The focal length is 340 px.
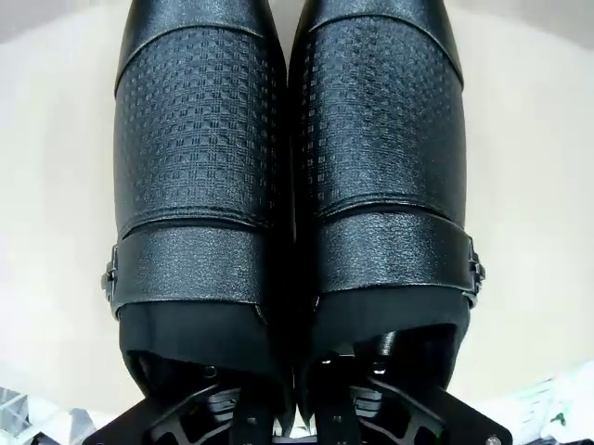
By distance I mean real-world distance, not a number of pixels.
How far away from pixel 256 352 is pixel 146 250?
0.150 ft

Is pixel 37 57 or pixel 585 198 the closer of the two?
pixel 37 57

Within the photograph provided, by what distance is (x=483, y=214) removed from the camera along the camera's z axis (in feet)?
0.67

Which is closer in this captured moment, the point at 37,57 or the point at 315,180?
the point at 315,180

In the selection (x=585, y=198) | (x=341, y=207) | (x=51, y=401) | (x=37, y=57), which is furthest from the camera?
(x=51, y=401)

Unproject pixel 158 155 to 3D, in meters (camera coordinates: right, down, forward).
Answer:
(-0.045, -0.024, 0.102)

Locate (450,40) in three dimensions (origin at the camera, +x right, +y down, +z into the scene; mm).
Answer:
(64, -78, 114)

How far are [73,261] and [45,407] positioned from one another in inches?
47.89

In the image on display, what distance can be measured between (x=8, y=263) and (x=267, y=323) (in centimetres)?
23.8

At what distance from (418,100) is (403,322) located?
0.07 metres

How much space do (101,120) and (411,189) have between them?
6.88 inches

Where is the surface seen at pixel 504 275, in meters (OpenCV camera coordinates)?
(0.159, 0.037, 0.221)

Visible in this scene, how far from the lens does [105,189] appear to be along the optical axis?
18.3 cm

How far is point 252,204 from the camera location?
105 mm

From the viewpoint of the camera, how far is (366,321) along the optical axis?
96 mm

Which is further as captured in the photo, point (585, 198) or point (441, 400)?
point (585, 198)

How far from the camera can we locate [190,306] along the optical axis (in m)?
0.09

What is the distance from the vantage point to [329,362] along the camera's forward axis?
10.1cm

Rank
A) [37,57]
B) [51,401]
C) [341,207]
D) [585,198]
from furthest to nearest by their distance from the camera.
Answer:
[51,401], [585,198], [37,57], [341,207]

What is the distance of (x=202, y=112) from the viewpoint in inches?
4.01

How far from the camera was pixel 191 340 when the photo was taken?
8.8 cm

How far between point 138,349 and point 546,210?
270 mm

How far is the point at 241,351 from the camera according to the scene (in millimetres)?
91
